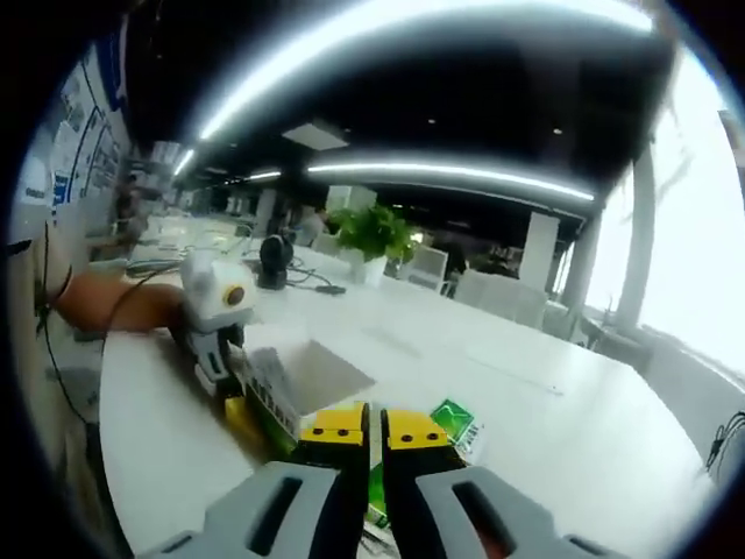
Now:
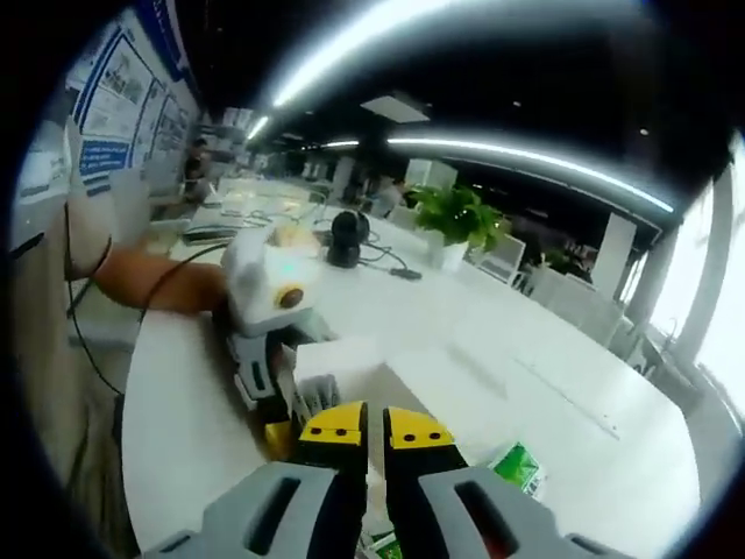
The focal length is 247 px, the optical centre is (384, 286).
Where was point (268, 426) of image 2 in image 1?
[228, 402]
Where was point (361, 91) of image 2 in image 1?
[282, 120]
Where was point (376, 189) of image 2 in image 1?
[299, 219]
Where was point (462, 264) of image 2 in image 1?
[386, 278]
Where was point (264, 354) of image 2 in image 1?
[217, 347]
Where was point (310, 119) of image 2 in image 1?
[233, 152]
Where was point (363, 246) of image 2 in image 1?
[289, 270]
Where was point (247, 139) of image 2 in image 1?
[173, 175]
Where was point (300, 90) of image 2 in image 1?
[227, 121]
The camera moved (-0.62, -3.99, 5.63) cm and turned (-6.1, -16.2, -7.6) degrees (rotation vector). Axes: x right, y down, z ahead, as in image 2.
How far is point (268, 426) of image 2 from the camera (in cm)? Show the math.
Same point in image 1: (228, 402)
Lens distortion: too large to triangulate
Depth by eye ≈ 14.5 cm
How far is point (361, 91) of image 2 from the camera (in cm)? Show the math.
Same point in image 1: (282, 120)
Lens distortion: too large to triangulate
Depth by eye ≈ 288.9 cm
